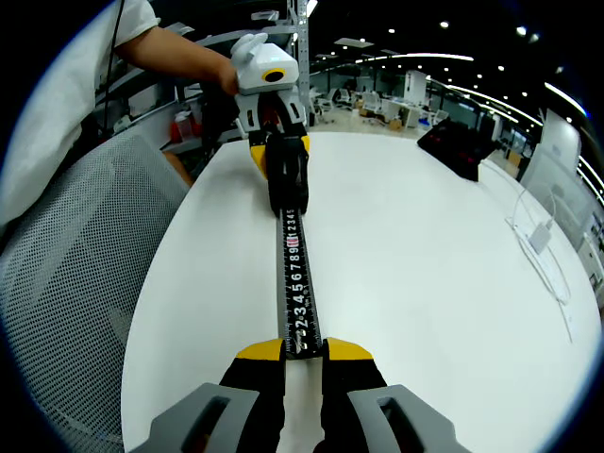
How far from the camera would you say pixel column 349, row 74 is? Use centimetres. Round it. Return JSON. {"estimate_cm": 383}
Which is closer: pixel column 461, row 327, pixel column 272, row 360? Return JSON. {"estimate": "pixel column 272, row 360"}
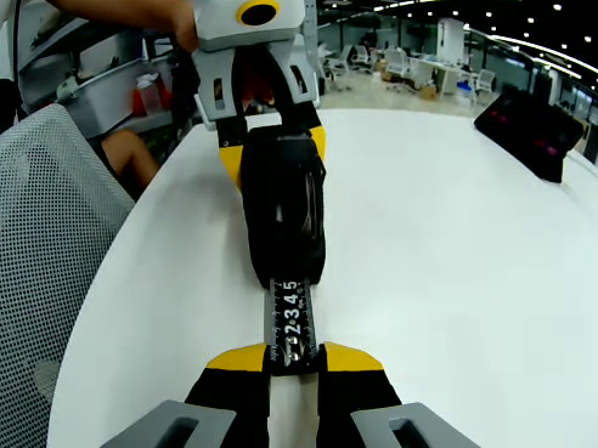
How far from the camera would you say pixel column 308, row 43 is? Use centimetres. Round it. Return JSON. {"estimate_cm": 75}
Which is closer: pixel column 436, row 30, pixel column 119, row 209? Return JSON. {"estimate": "pixel column 119, row 209"}
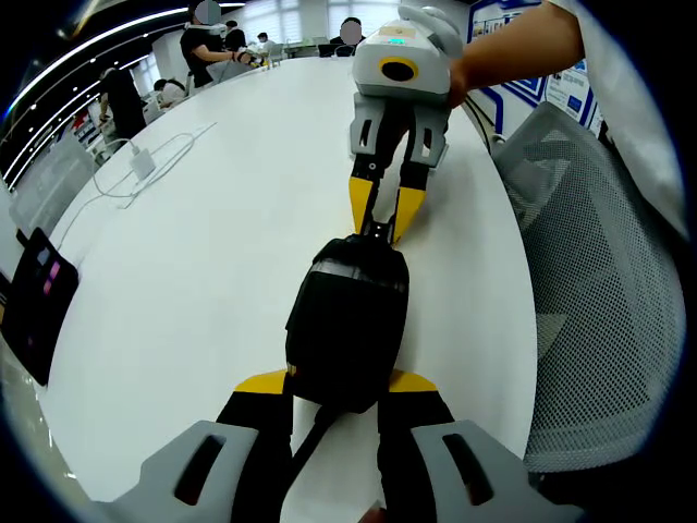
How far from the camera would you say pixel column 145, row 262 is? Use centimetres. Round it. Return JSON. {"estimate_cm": 20}
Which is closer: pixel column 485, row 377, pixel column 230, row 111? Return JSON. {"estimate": "pixel column 485, row 377"}
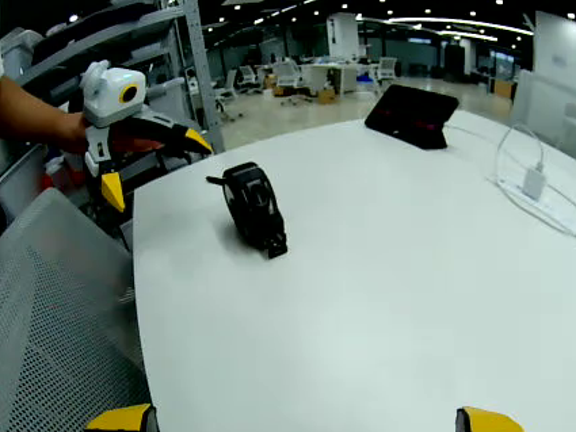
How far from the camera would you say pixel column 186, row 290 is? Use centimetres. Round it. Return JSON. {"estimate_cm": 28}
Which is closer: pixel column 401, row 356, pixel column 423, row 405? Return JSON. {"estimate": "pixel column 423, row 405"}
